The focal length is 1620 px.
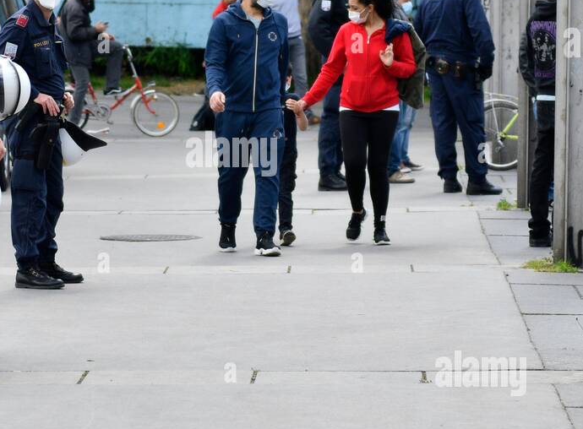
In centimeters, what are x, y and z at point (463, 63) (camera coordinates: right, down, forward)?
(155, -136, 1463)

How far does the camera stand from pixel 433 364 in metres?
7.65

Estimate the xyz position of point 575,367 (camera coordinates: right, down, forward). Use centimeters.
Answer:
(132, 71, 758)

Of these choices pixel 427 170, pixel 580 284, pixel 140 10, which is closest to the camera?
pixel 580 284

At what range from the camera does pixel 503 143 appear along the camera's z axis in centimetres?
1665

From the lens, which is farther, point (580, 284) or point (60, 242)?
point (60, 242)

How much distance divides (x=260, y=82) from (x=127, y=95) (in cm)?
962

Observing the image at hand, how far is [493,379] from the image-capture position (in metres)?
7.29

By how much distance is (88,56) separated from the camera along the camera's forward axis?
1774 cm

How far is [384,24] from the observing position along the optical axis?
1159cm

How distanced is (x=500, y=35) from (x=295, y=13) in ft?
9.78

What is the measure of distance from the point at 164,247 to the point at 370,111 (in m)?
1.79

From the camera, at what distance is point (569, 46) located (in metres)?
10.4

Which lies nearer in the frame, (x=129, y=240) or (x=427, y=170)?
(x=129, y=240)

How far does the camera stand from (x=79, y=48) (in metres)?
17.7

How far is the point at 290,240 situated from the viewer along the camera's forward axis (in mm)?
11785

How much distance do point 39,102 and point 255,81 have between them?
1875 millimetres

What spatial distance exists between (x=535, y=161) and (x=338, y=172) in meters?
3.94

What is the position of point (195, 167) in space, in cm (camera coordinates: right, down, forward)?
(-103, -50, 1730)

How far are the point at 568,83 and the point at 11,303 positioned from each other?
382cm

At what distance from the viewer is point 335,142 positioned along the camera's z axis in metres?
15.0

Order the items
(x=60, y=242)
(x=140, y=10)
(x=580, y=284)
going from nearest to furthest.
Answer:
(x=580, y=284) < (x=60, y=242) < (x=140, y=10)

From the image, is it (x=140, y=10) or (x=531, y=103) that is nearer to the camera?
(x=531, y=103)
